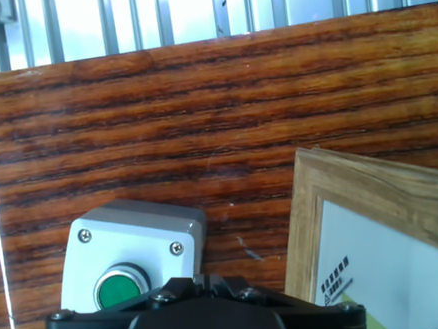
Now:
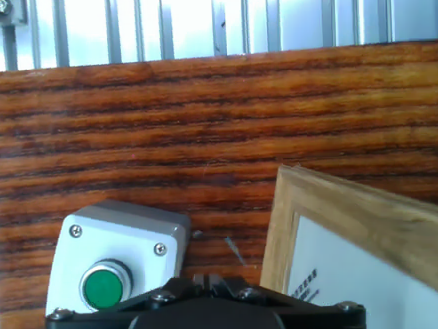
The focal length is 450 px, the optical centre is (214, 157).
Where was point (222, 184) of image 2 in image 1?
[236, 173]
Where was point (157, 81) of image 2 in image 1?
[158, 70]
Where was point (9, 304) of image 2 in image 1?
[24, 316]
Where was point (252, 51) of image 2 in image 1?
[257, 29]
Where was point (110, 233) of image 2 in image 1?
[122, 235]
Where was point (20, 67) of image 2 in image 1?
[13, 67]
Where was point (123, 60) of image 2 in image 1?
[120, 50]
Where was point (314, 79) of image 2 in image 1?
[326, 53]
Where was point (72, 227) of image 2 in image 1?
[80, 232]
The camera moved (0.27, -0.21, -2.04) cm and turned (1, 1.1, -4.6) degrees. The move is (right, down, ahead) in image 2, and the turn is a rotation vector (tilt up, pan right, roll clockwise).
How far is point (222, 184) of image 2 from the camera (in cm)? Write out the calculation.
Match in image 1: (236, 173)
Lens distortion: small
Without the rotation = (236, 173) rotated by (-1, -1.1, 4.6) degrees = (226, 182)
Shift in x = 226 - 222 = 4 px, too small to triangulate
Estimated depth ≈ 33.7 cm
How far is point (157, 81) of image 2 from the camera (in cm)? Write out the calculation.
Match in image 1: (158, 70)
Lens distortion: small
Without the rotation = (158, 70) rotated by (-1, -1.1, 4.6) degrees = (156, 73)
Shift in y = 73 - 81 = -8 px, too small to triangulate
Estimated depth ≈ 33.6 cm
